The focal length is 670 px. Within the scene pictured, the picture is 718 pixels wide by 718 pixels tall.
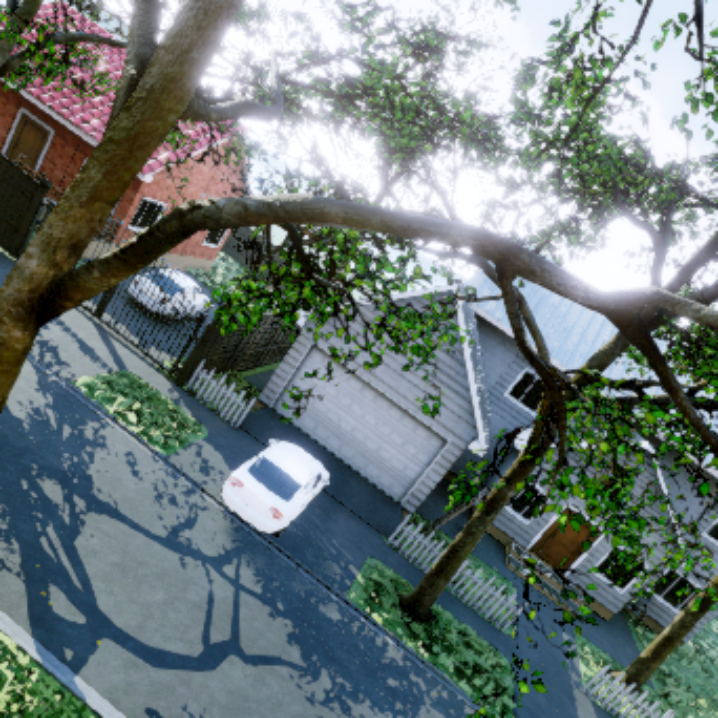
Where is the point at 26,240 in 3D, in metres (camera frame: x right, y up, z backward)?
(-10.30, 3.60, -20.32)

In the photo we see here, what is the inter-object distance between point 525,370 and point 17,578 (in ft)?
71.2

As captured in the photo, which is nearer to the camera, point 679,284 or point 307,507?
point 679,284

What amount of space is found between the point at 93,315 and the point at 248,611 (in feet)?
38.6

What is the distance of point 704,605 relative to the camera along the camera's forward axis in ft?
62.7

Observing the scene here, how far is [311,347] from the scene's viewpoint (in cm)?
2081

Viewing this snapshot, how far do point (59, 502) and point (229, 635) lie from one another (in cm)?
390

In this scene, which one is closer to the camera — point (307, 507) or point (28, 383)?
point (28, 383)

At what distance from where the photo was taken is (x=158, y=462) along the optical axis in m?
15.0

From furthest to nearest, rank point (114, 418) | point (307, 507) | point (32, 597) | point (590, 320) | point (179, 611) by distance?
point (590, 320) → point (307, 507) → point (114, 418) → point (179, 611) → point (32, 597)

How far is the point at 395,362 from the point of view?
20.3 metres

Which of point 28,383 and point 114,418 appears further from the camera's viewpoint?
point 114,418

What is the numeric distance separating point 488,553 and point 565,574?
141 inches

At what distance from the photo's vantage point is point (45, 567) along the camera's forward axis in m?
9.76

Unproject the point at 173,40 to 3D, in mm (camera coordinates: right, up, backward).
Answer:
(-1438, 2370, -5330)

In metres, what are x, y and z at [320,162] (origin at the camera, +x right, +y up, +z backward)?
(-0.46, 2.07, -7.61)

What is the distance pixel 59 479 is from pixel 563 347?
2057 centimetres

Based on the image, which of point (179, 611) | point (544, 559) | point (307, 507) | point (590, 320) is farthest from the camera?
point (590, 320)

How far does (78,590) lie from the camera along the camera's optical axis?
32.0ft

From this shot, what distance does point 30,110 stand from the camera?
85.4 ft

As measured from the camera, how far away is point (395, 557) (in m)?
18.3

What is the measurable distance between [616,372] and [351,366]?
1238cm

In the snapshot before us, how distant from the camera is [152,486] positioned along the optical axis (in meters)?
13.9
